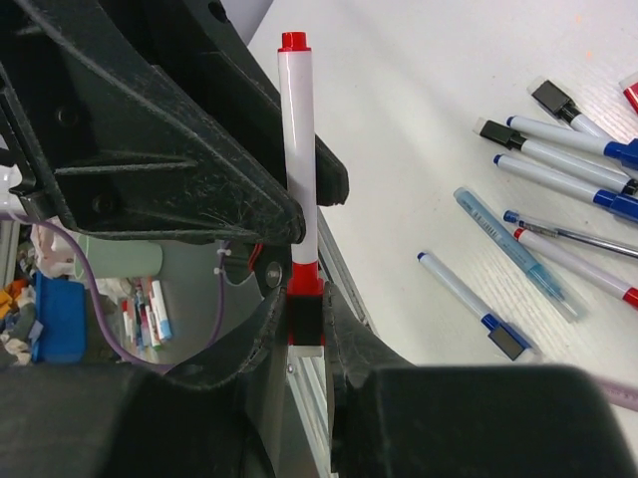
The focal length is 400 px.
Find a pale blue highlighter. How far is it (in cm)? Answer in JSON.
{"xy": [536, 273], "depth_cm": 24.6}
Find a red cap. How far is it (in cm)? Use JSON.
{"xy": [293, 40], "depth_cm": 10.9}
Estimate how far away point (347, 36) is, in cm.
42.4
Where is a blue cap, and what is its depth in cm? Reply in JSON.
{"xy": [510, 216], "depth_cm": 26.5}
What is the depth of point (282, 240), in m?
0.11
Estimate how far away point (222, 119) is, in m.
0.15
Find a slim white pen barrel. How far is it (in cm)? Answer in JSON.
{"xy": [559, 134], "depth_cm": 24.5}
